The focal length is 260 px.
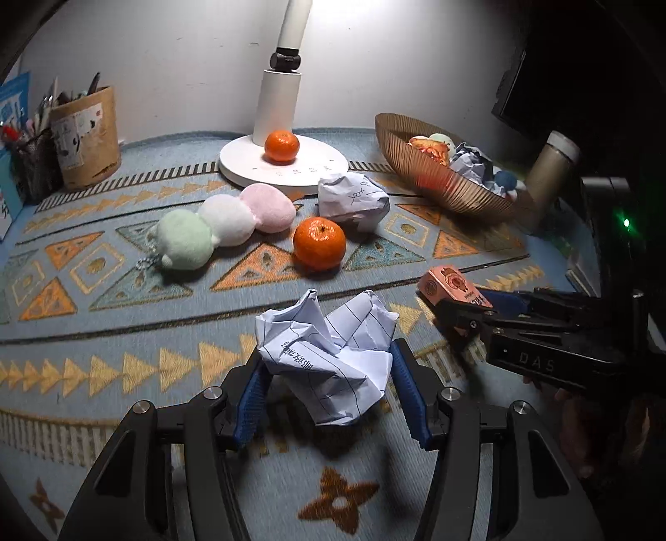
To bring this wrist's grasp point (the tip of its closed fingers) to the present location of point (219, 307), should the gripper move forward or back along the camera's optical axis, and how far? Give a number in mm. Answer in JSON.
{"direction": "forward", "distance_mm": 24}

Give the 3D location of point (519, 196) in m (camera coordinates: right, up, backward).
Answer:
(0.301, 0.129, -0.309)

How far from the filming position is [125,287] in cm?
14.1

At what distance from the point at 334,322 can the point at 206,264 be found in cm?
11.1

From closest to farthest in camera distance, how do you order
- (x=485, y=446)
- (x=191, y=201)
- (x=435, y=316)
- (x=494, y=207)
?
(x=485, y=446) → (x=435, y=316) → (x=191, y=201) → (x=494, y=207)

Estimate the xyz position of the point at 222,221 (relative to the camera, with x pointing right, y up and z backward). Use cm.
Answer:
(-7.8, 4.1, -17.0)

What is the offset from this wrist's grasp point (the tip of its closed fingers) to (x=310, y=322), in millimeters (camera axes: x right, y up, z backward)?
(-8, 16, 25)

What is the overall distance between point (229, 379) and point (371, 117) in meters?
0.439

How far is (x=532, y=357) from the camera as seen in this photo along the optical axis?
3.50 inches

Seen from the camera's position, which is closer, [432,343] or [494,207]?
[432,343]

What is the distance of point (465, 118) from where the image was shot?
0.413 meters

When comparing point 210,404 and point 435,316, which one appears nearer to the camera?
point 210,404

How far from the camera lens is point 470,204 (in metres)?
0.246

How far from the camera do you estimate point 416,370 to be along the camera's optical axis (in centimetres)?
9.0

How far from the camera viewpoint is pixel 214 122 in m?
0.293

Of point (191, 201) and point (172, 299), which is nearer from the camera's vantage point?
point (172, 299)

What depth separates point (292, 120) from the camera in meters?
0.273

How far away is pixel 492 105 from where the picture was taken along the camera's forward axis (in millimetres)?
396

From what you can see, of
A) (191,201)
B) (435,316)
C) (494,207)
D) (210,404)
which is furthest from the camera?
(494,207)

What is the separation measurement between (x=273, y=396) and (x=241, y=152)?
26.1 cm

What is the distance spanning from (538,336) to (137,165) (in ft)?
1.403

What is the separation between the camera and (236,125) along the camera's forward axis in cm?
31.0

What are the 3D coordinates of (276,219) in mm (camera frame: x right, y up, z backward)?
(-41, 45, -190)

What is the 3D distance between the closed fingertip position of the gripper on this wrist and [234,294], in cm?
7.5

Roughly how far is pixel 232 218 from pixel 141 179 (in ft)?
0.573

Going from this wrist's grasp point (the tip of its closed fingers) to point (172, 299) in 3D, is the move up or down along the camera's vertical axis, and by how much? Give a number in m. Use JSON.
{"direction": "up", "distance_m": 0.021}

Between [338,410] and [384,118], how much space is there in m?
0.395
